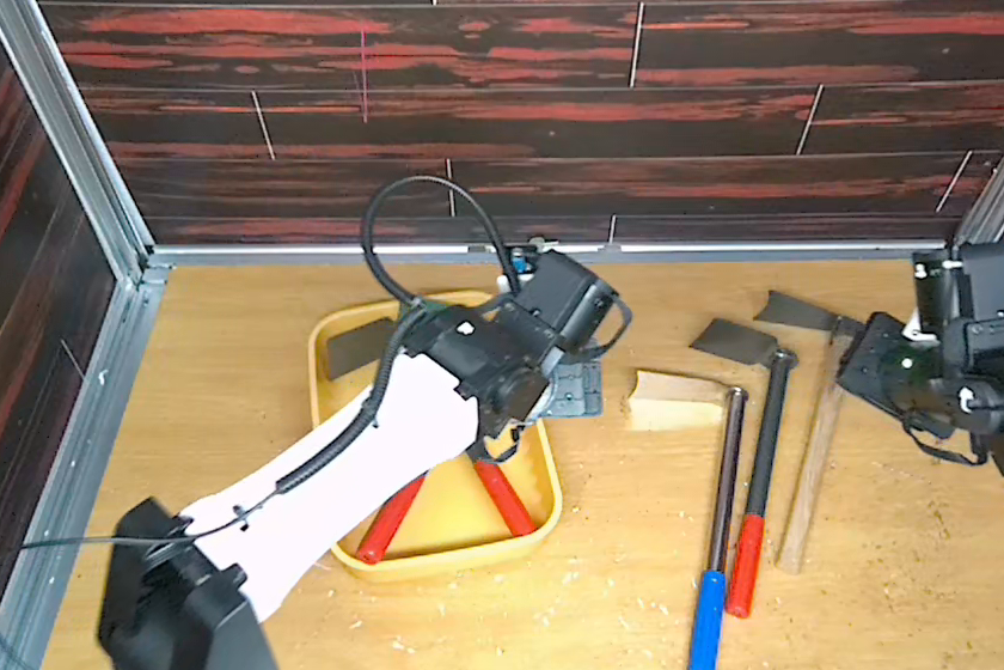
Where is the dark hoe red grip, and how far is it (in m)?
(742, 340), 1.102 m
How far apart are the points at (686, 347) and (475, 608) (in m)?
0.426
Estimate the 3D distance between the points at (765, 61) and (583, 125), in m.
0.225
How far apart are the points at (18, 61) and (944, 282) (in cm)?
97.5
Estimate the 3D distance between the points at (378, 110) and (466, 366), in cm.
60.4
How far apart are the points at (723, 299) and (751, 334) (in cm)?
7.9
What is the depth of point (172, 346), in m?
1.149
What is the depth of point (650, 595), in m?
0.919
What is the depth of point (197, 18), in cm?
97.6
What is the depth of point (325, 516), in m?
0.489
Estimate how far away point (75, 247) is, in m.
1.117
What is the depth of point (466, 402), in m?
0.545
